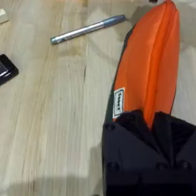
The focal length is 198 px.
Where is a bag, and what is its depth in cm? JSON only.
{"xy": [151, 71], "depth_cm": 21.7}
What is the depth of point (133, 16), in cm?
37.6
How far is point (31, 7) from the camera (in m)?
0.377
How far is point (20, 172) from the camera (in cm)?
24.9
